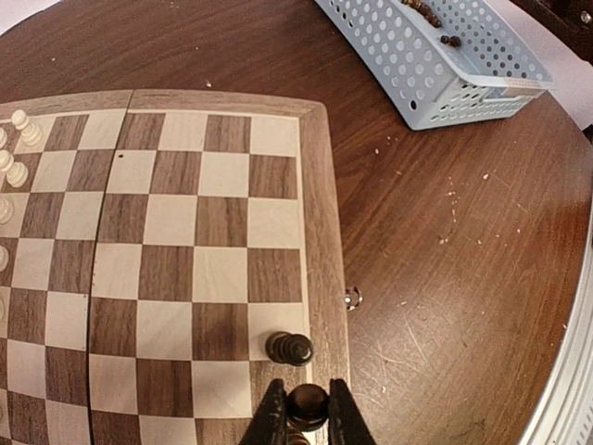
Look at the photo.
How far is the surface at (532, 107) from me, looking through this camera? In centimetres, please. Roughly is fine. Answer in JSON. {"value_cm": 36}
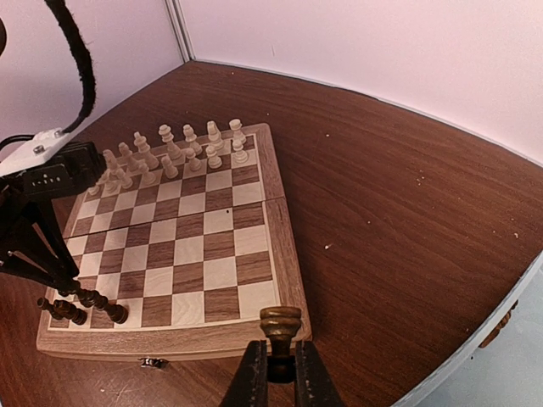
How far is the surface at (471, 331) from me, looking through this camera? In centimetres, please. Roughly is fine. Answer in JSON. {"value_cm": 20}
